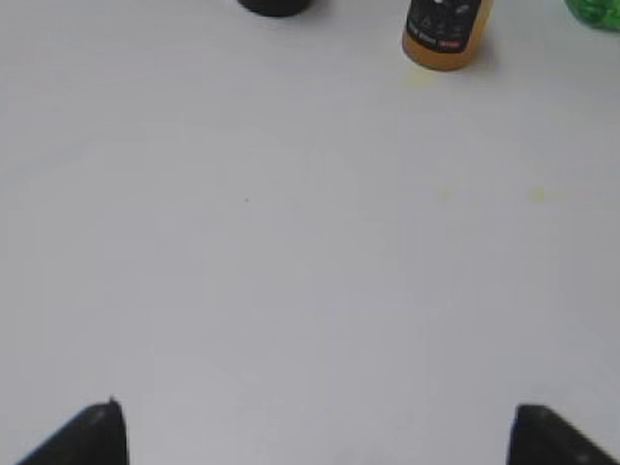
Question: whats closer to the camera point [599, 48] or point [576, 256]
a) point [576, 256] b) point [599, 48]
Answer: a)

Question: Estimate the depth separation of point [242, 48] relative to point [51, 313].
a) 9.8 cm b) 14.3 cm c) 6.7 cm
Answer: b)

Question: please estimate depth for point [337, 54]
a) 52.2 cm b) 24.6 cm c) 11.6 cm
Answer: a)

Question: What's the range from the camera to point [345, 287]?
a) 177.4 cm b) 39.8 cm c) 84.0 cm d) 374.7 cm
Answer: b)

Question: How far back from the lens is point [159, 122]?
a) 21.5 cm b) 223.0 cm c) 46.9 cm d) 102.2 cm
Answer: c)

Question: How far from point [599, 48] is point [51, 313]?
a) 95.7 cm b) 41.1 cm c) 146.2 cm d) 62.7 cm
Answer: b)

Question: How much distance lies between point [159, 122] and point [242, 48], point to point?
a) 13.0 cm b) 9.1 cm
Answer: b)

